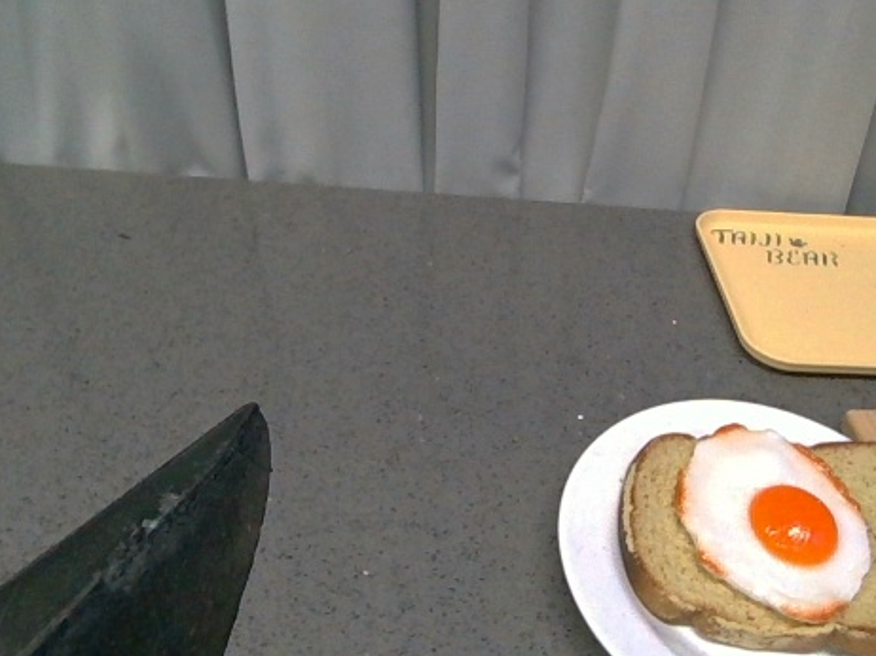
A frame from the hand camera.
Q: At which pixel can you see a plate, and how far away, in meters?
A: (617, 569), 0.367 meters
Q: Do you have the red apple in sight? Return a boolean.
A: False
